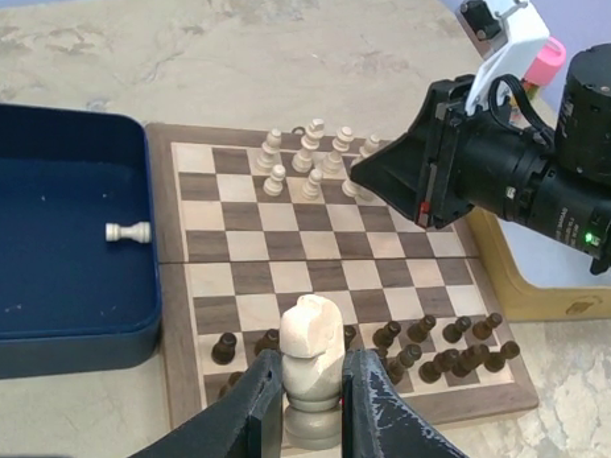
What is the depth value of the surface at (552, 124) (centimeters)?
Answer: 75.3
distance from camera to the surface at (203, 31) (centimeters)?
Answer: 63.8
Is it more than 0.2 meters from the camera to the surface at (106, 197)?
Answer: Yes.
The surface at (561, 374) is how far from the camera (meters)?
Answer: 0.497
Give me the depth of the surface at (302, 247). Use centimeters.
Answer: 46.7
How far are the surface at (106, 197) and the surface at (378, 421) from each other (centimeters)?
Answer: 41.8
